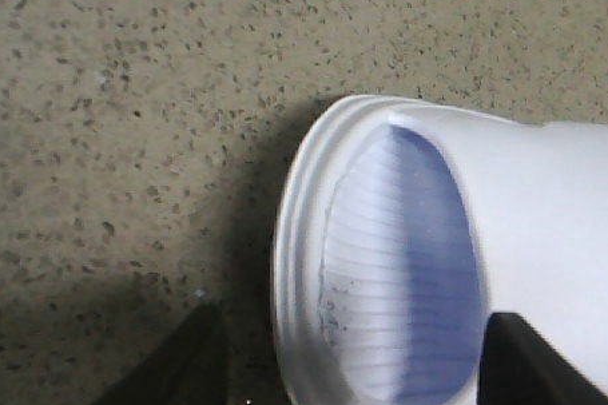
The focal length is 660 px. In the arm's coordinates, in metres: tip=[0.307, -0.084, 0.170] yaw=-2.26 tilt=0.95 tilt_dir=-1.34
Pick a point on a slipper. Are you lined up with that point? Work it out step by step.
Slipper: pixel (430, 218)
Spot straight below the gripper: (271, 361)
Offset right in the picture ≈ 0.048 m
Offset up in the picture ≈ 0.041 m
Picture right, in the arm's axes = (cos(yaw), sin(yaw)) = (cos(-2.26), sin(-2.26)) = (-0.636, -0.772)
Picture up, in the arm's axes = (-sin(yaw), cos(yaw)) = (0.772, -0.636)
Move = offset right × picture right + offset up × picture up = 0.048 × (-0.636, -0.772) + 0.041 × (0.772, -0.636) = (0.001, -0.063) m
New position = tip + move = (0.307, -0.084) + (0.001, -0.063) = (0.308, -0.147) m
Distance to move = √(0.001² + (-0.063)²) = 0.063 m
Lined up (within 0.02 m)? 0.063 ≥ 0.02, so no
